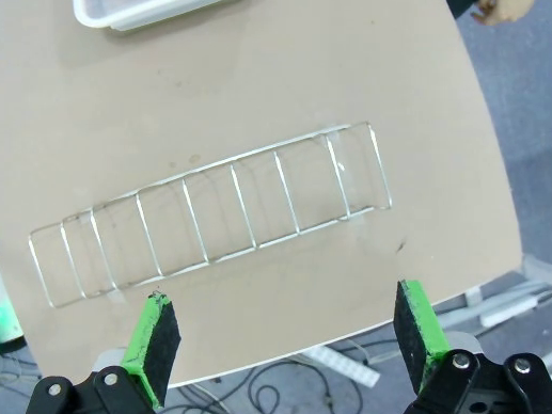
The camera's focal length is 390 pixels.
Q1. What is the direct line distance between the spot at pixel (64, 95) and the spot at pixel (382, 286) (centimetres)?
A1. Around 40.2 cm.

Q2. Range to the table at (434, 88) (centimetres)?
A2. Around 37.2 cm.

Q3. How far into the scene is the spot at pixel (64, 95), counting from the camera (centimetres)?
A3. Around 37.5 cm.

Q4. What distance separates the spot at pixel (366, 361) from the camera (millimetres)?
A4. Around 1282 mm.

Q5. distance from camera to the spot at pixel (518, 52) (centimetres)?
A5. Around 121.2 cm.

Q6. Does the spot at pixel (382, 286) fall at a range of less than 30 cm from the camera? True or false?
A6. False.

